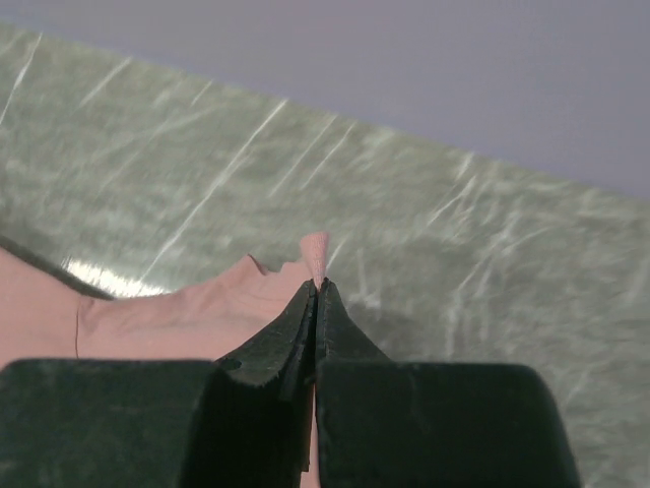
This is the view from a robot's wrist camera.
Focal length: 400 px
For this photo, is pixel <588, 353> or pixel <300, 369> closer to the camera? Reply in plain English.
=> Of pixel <588, 353> and pixel <300, 369>, the one in front from the camera's view is pixel <300, 369>.
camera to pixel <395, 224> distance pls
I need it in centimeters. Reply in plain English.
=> The camera is separated from pixel <395, 224> by 30.9 cm.
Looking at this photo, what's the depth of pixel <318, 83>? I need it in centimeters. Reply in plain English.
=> In camera coordinates, pixel <318, 83> has a depth of 31.4 cm.
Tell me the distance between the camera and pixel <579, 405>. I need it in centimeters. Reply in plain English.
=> In camera coordinates, pixel <579, 405> has a depth of 26.9 cm.
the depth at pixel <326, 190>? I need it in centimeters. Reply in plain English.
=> Judging by eye, pixel <326, 190> is 31.8 cm from the camera.
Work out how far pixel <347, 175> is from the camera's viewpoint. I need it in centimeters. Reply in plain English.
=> Pixel <347, 175> has a depth from the camera of 32.1 cm.
